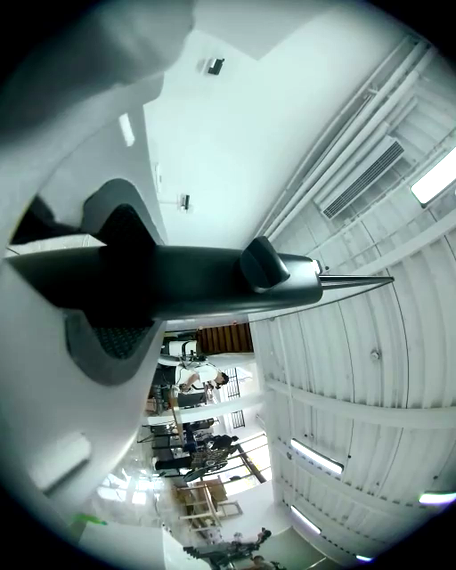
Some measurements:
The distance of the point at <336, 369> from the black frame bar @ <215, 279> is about 2.15 metres.
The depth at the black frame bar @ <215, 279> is 0.09 metres.
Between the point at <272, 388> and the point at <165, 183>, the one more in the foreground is the point at <165, 183>.
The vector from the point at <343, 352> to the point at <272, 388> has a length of 1.98 metres.
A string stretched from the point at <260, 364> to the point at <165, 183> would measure 3.61 metres.
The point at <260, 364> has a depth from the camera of 2.65 metres.
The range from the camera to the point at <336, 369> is 1.30 metres.
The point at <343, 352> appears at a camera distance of 1.25 metres.
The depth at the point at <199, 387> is 2.45 metres.
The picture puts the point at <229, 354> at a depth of 3.60 metres.
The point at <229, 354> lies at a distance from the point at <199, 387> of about 1.33 metres.
